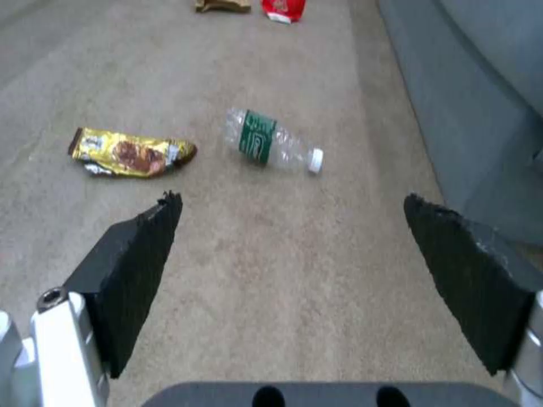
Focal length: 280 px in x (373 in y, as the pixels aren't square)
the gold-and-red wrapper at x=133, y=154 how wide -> 2.8 inches
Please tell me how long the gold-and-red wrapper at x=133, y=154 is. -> 7.5 inches
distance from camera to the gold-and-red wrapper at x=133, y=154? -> 18.9 inches
